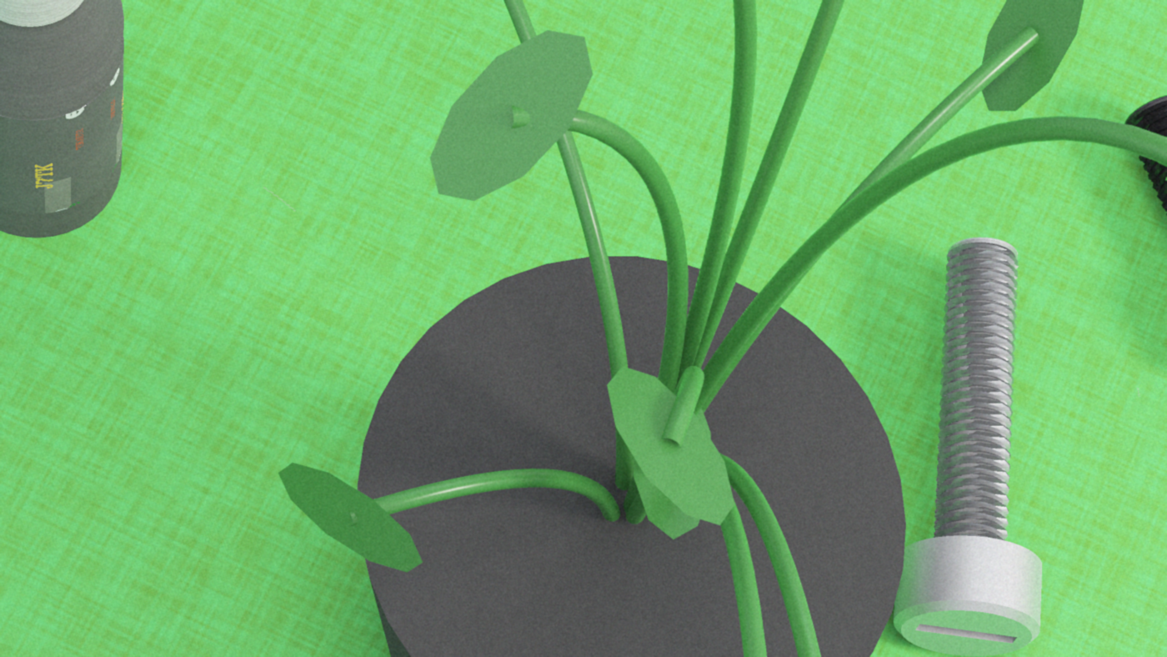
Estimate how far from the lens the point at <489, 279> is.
86.9 centimeters

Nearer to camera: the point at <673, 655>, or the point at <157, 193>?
the point at <673, 655>

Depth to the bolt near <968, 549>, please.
81.5 centimeters

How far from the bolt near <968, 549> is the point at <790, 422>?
9.9 centimeters

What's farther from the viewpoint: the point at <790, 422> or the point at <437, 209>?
the point at <437, 209>

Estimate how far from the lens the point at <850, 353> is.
87.5 centimeters

